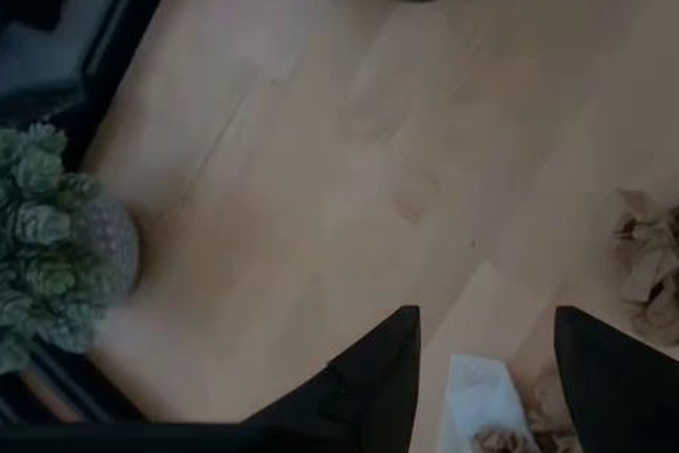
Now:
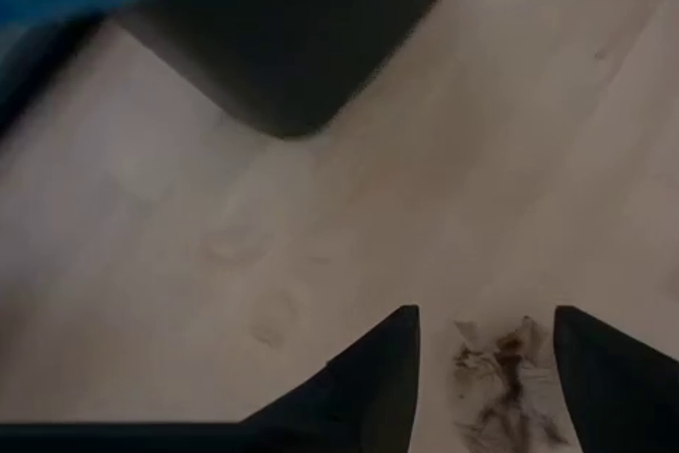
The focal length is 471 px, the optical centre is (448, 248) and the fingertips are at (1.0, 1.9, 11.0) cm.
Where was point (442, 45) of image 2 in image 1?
out of view
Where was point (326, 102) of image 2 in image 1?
out of view
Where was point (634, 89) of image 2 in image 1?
out of view
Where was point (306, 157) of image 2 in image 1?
[436, 18]
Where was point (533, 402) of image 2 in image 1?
out of view
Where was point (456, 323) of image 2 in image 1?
[622, 192]
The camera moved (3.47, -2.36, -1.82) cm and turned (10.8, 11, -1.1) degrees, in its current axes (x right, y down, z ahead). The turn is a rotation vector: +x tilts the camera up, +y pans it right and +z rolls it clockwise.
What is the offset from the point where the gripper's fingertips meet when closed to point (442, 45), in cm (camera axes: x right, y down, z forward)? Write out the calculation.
Same point in image 1: out of view, so can't triangulate
Depth ≈ 31.4 cm
Right of the camera ≈ -0.4 cm
Down from the camera ≈ -13.7 cm
Offset = (right, down, depth) − fingertips = (-0.4, -13.7, 31.4) − (1.0, 1.9, 11.0) = (-1.4, -15.6, 20.4) cm
Would the fingertips close on that exact spot? no
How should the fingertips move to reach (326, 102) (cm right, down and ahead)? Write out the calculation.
Same point in image 1: out of view, so can't triangulate
Depth ≈ 28.2 cm
Right of the camera ≈ -7.4 cm
Down from the camera ≈ -8.9 cm
Offset = (right, down, depth) − fingertips = (-7.4, -8.9, 28.2) − (1.0, 1.9, 11.0) = (-8.4, -10.8, 17.2) cm
Would the fingertips close on that exact spot? no
